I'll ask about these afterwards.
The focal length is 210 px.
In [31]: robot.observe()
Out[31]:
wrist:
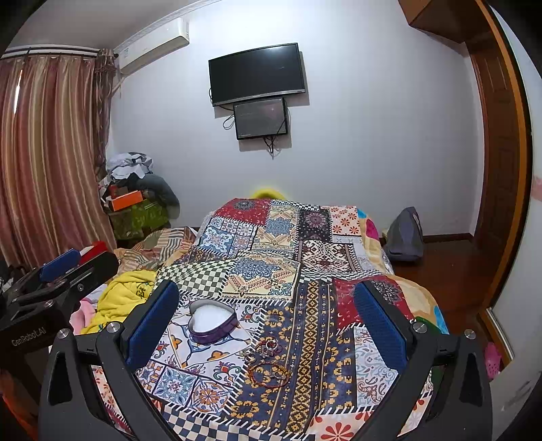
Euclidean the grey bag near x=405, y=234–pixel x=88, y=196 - 2.73 m.
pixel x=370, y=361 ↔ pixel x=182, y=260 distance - 0.69 m.
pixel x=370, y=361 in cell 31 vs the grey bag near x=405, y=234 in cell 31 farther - The grey bag near x=405, y=234 in cell 31.
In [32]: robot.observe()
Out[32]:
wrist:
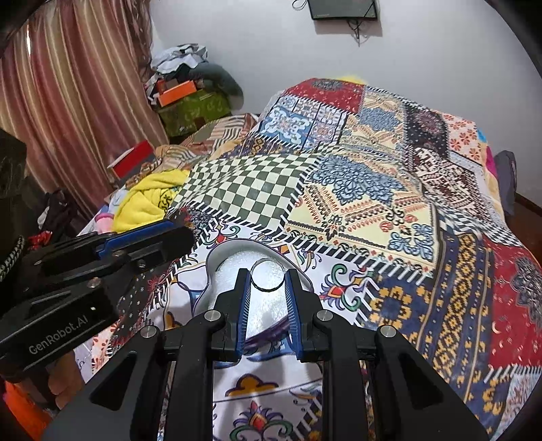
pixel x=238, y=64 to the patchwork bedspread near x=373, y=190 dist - 1.63 m.
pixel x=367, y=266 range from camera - 0.18 m.
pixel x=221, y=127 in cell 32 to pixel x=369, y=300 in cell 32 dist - 1.06 m.
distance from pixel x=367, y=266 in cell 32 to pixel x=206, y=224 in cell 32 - 0.20 m.
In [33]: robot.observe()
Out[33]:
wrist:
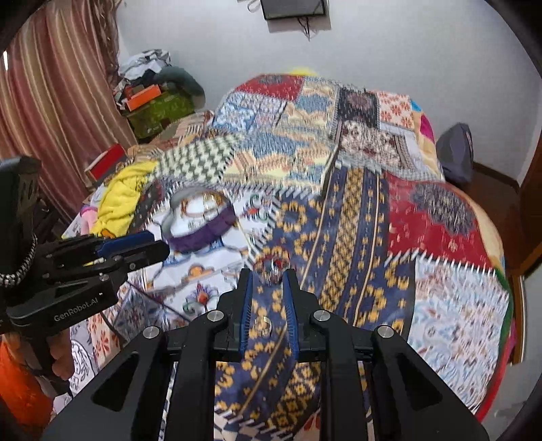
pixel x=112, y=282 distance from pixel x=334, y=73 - 1.55 m.
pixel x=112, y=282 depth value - 0.10 m.
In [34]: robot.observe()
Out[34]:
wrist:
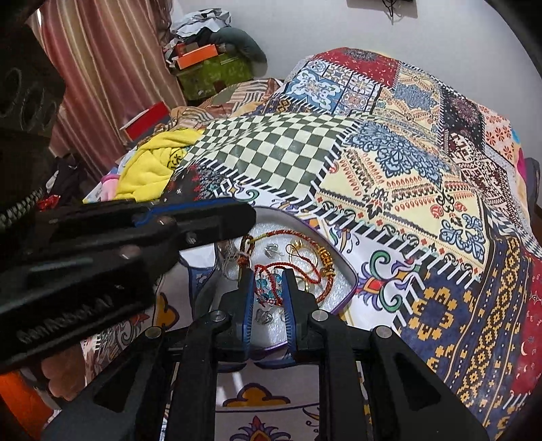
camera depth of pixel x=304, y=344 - 0.07 m.
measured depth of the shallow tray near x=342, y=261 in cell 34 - 0.12 m.
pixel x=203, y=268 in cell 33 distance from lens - 0.24 m.
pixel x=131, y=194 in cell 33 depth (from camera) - 0.51 m.
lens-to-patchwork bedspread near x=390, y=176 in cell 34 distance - 0.16 m.
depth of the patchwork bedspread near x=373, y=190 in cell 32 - 0.22 m.
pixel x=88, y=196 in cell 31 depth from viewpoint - 1.43 m.
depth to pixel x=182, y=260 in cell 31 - 0.73 m.
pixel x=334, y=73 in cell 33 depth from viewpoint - 1.09 m.
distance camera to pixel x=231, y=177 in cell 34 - 0.22 m.
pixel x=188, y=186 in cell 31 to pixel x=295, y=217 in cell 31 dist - 1.28 m.
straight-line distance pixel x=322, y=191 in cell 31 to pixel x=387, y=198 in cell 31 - 0.56 m.
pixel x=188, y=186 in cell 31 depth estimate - 1.83 m.
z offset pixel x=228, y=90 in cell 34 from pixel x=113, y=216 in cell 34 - 0.85 m.
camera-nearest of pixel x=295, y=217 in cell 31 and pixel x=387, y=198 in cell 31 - Pixel x=295, y=217 in cell 31.
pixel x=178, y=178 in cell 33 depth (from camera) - 0.37 m.
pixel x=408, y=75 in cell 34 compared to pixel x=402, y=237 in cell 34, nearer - Pixel x=402, y=237 in cell 34.
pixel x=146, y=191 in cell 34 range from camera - 0.38 m.
